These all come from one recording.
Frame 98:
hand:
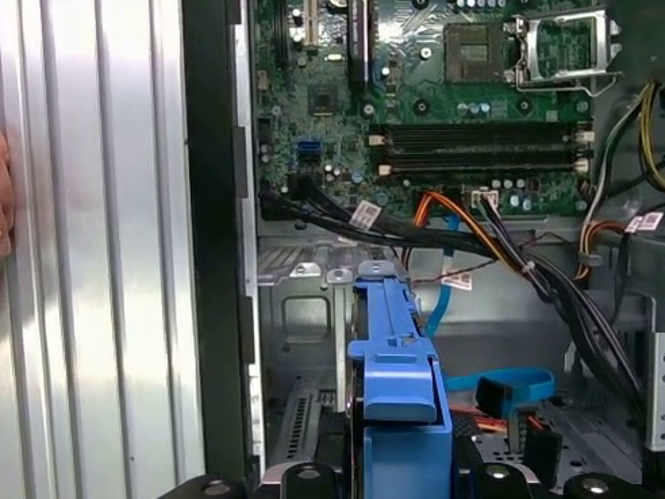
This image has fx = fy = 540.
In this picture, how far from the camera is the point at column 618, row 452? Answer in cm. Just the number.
33.5
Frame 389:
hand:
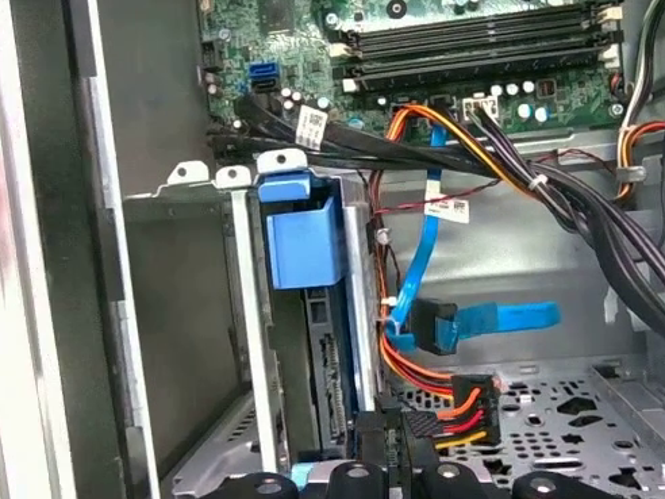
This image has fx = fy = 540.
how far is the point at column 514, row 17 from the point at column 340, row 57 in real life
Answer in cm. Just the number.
10.1
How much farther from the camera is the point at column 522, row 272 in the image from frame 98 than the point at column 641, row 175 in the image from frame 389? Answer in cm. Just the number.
7.6
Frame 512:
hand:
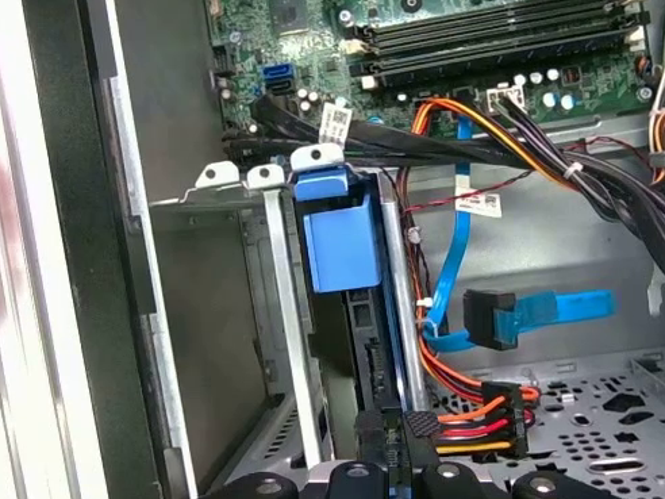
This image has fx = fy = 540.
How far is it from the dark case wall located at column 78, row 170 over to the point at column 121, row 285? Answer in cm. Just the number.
3.8
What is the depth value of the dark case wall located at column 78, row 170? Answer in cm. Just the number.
16.9
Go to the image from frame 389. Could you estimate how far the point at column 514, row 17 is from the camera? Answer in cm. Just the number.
29.1
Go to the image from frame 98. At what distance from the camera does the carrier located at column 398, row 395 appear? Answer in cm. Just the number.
12.8
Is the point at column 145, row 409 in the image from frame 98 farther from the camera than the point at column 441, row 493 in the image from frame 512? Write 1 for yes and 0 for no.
1
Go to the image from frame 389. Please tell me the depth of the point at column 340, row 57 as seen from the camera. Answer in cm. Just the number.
29.9
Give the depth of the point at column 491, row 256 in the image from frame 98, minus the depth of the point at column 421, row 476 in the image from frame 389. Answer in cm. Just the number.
23.2
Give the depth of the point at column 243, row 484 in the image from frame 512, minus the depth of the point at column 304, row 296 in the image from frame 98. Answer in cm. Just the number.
-30.6
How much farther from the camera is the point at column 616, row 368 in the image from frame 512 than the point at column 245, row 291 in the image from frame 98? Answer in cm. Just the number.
6.4
